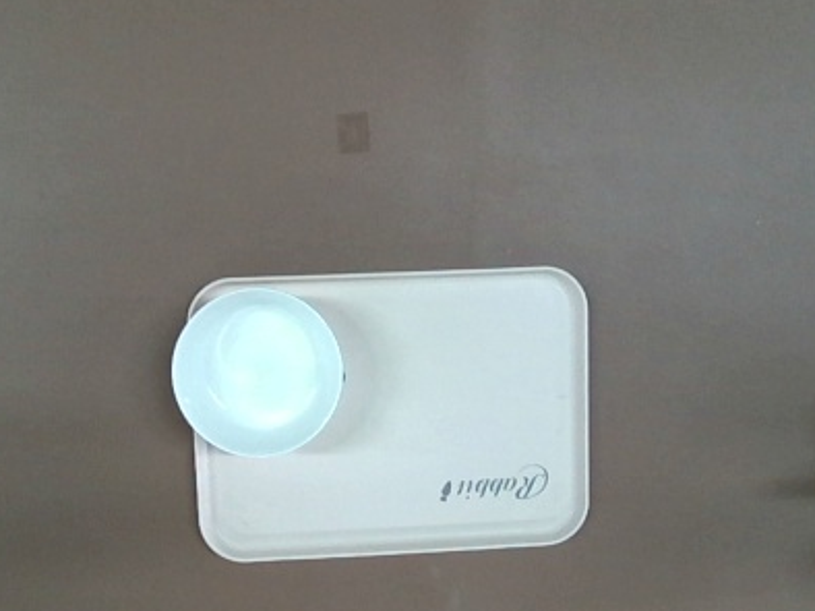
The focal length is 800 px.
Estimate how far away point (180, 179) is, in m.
0.60
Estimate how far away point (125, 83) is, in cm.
59.4
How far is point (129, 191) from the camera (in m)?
0.60
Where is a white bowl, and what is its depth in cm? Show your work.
Position in the image: (257, 359)
Endpoints: (172, 372), (342, 372)
Size in pixels = 342 - 172 = 170 px
True size: about 12.1 cm
Depth = focal length * true size / size in pixels = 800 * 12.1 / 170 = 56.9 cm
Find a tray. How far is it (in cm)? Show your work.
Position in the image: (454, 448)
Endpoints: (387, 275), (396, 552)
Size in pixels = sqrt((396 - 387)^2 + (552 - 275)^2) = 277 px
True size: about 21.9 cm
Depth = focal length * true size / size in pixels = 800 * 21.9 / 277 = 63.2 cm
